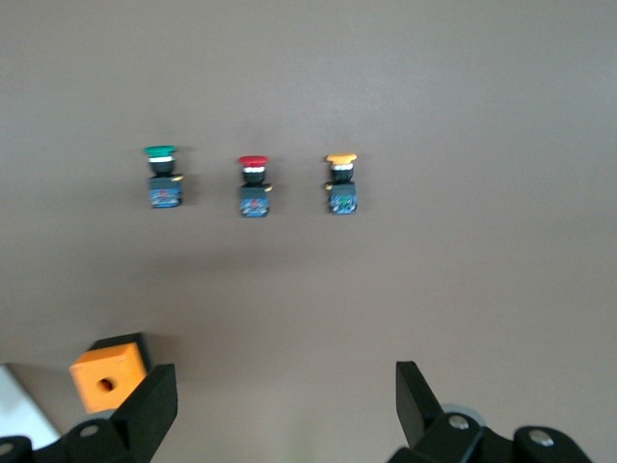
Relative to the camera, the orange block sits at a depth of 503 millimetres.
